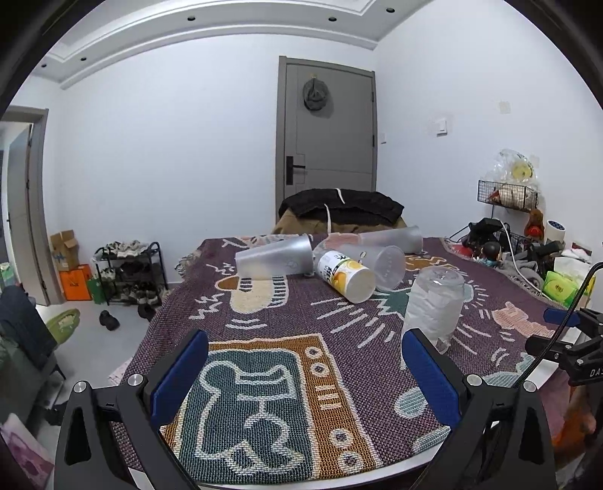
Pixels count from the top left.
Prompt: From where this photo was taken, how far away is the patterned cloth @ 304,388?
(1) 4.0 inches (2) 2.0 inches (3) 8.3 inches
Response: 3

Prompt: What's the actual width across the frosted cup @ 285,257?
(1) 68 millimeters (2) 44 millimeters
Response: 1

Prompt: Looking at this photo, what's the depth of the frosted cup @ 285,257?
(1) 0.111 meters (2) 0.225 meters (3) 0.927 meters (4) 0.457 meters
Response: 4

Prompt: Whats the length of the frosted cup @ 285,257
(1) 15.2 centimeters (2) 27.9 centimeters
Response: 1

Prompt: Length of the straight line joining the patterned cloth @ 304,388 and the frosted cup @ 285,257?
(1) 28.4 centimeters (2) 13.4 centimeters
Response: 1

